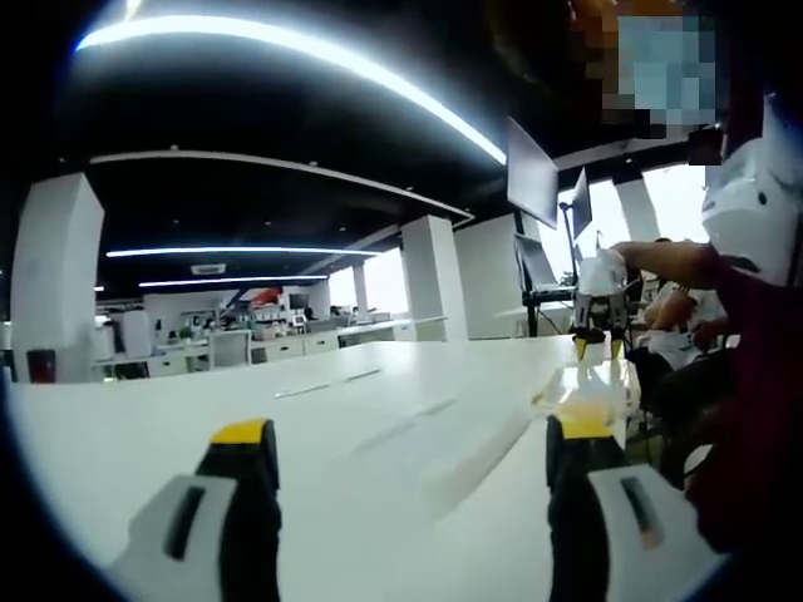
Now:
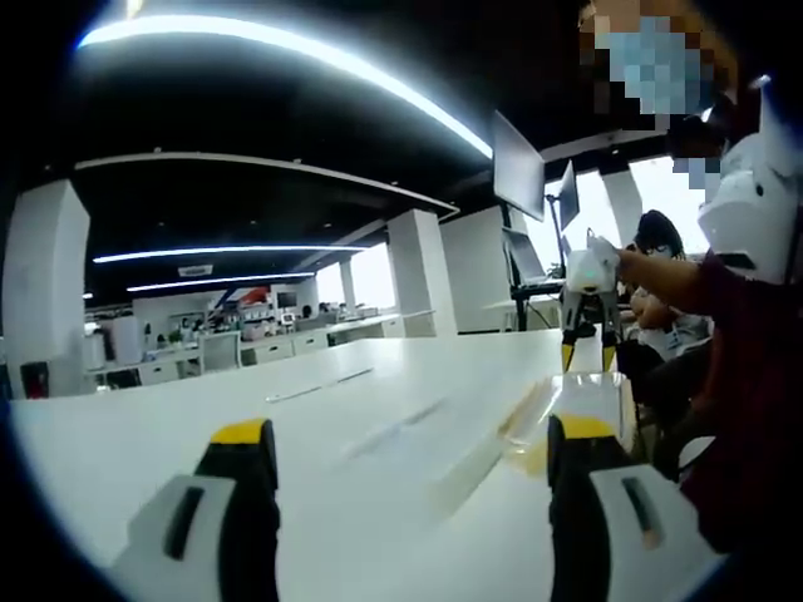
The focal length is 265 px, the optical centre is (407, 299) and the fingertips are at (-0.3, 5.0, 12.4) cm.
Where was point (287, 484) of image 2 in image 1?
[290, 482]
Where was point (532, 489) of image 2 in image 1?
[535, 486]
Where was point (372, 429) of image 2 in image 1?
[377, 428]
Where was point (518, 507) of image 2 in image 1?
[521, 503]
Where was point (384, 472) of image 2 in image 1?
[388, 468]
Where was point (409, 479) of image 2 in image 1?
[413, 475]
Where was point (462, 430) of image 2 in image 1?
[468, 429]
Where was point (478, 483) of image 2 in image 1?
[482, 479]
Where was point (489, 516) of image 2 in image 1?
[491, 511]
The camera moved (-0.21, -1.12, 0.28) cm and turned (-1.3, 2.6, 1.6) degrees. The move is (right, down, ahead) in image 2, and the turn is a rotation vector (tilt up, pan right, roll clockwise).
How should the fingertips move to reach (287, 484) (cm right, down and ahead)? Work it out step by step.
Match in image 1: (290, 482)
Lens distortion: too large to triangulate
Estimated depth ≈ 20.6 cm
Right of the camera ≈ -12.5 cm
Down from the camera ≈ 19.4 cm
From the fingertips = (right, down, depth) - fingertips = (-12.5, 19.4, 20.6) - (-0.3, 5.0, 12.4) = (-12.2, 14.4, 8.2) cm
Between the fingers? no
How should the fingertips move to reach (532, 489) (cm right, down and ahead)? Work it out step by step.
Match in image 1: (535, 486)
Lens distortion: too large to triangulate
Estimated depth ≈ 15.5 cm
Right of the camera ≈ 10.1 cm
Down from the camera ≈ 15.4 cm
From the fingertips = (right, down, depth) - fingertips = (10.1, 15.4, 15.5) - (-0.3, 5.0, 12.4) = (10.4, 10.4, 3.1) cm
Between the fingers? no
